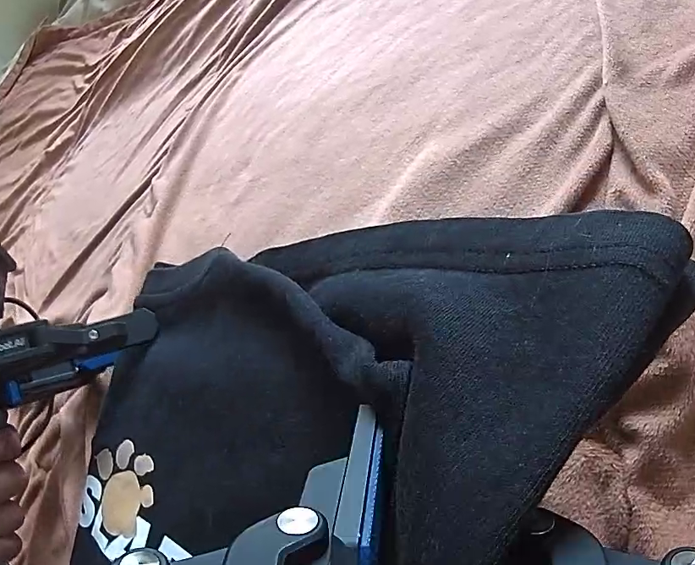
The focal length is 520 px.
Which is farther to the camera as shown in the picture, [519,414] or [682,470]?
[682,470]

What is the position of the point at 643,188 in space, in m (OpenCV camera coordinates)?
(0.137, -0.045, 0.222)

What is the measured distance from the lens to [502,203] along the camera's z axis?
262 mm

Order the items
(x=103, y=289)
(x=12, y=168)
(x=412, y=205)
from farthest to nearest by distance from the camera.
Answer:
1. (x=12, y=168)
2. (x=103, y=289)
3. (x=412, y=205)

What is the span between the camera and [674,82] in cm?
23.5

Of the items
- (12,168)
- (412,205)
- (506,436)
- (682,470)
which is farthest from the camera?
(12,168)

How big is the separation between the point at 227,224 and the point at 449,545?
0.33 metres

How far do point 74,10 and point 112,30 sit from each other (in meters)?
0.22

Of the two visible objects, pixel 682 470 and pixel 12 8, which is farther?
pixel 12 8

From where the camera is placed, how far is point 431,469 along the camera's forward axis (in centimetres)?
9.6

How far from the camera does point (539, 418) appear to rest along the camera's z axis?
0.09 metres

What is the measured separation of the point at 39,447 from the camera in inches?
13.83

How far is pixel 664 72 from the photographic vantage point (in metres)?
0.24

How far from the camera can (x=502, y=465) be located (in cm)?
8.7

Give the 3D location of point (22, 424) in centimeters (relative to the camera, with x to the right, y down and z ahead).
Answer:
(-27.7, 11.6, 38.3)

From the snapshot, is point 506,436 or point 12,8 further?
point 12,8

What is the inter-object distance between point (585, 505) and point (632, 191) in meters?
0.15

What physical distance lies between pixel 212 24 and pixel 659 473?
0.66 metres

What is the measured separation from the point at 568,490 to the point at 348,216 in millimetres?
203

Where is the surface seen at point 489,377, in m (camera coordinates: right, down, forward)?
(0.027, 0.018, 0.099)

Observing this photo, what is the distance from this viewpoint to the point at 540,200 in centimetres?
25.1

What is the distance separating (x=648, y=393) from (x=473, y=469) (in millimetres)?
116

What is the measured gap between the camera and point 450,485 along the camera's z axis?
91mm
